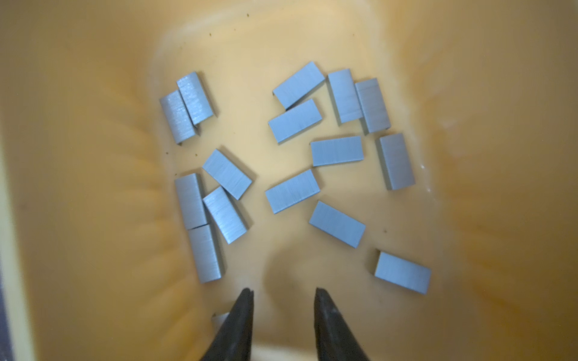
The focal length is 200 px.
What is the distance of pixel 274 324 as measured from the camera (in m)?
0.11

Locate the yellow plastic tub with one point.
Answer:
[93,187]

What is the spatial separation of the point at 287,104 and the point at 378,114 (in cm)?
5.0

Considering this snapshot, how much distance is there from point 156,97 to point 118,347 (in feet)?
0.37

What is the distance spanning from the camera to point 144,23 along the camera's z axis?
0.11 m

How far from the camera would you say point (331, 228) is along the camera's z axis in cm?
10.6

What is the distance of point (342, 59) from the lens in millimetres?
117

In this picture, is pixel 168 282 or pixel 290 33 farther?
pixel 290 33

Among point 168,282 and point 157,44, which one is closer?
point 168,282

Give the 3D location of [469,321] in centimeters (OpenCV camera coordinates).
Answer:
(9.7, 6.7, 10.4)

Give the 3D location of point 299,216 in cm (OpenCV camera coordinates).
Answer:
(1.0, 1.8, 11.2)

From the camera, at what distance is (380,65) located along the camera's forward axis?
116 mm

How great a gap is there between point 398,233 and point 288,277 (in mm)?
63

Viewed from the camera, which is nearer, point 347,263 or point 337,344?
point 337,344

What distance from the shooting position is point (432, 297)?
0.11 m

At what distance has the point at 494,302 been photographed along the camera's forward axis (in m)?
0.09

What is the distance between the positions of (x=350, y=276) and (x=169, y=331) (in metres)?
0.09

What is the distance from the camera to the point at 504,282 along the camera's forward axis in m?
0.09
